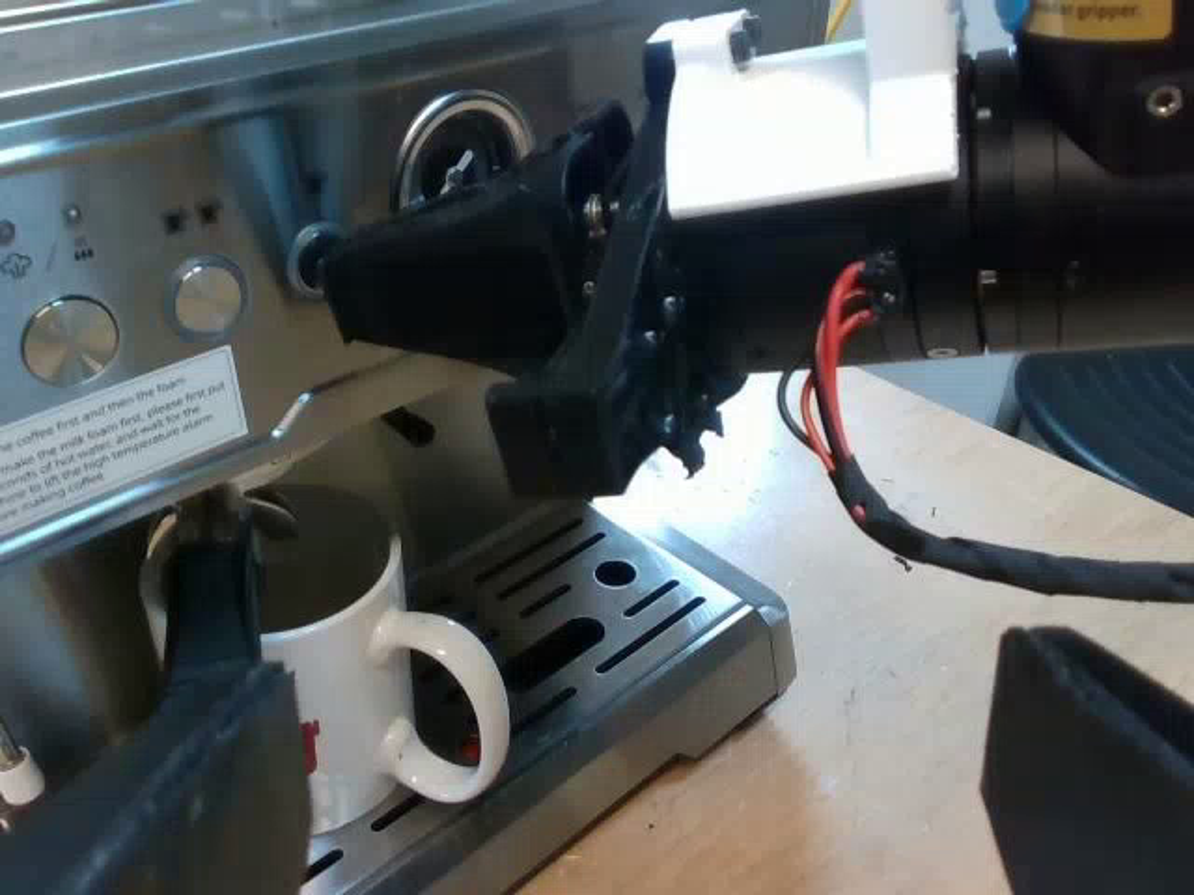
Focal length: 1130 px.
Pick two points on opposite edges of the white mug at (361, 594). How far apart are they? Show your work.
Physical size ≈ 10.8 cm
Edge pixels: (332, 488), (417, 792)
Size in the image = √((417 - 332)² + (792 - 488)²) = 316 px
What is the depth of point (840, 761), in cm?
49.9
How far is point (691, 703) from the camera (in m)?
0.464
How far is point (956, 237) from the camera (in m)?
0.195
